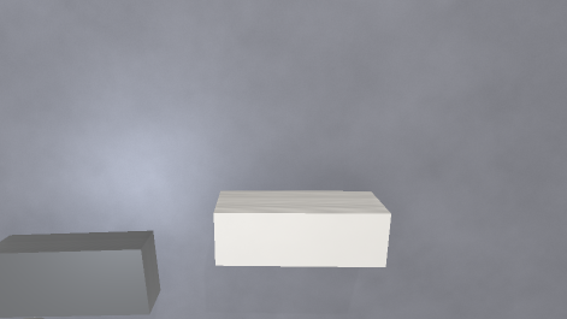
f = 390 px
Measured in 3D, the distance from the spot at pixel x=80, y=59 to the spot at pixel x=538, y=116 is 31.2cm.
By my estimate, the block seen at x=301, y=229 is 24.2cm from the camera.
The distance from the camera to the spot at pixel x=394, y=37 is 26.3cm.
The real-world distance between the block seen at x=301, y=229 and the spot at pixel x=530, y=155 is approximately 17.2cm.
